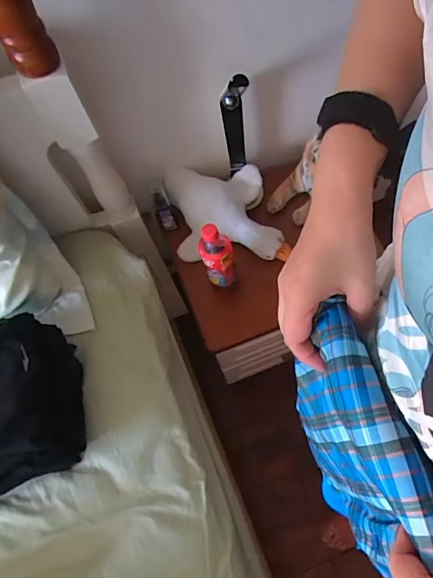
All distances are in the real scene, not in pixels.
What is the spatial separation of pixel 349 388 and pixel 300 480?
908 millimetres

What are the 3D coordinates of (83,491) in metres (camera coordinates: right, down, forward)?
(-0.206, 0.332, 0.680)

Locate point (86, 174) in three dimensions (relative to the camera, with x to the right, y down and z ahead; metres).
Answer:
(-0.213, -0.187, 0.815)

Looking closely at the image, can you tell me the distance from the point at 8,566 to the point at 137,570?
190 mm

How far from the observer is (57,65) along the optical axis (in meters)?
0.632

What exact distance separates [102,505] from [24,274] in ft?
1.323

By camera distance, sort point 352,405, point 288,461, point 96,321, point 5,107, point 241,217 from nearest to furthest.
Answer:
point 352,405, point 5,107, point 96,321, point 241,217, point 288,461

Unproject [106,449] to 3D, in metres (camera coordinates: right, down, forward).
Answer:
(-0.174, 0.273, 0.702)

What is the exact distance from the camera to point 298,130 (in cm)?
97.6

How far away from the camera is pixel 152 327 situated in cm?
83.3

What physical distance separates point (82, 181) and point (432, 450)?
74.4cm

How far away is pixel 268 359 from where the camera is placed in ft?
3.579

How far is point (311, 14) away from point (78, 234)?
58.1cm

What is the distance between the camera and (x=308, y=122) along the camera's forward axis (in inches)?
38.15

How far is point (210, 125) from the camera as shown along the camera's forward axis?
89.6cm

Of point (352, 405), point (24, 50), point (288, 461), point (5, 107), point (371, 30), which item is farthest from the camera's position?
point (288, 461)

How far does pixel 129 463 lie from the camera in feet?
2.268

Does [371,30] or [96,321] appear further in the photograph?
[96,321]

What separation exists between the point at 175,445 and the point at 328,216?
53.5 centimetres

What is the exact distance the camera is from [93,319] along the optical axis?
80.6cm

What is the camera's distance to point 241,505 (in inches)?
28.33

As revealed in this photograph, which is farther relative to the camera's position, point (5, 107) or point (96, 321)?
point (96, 321)
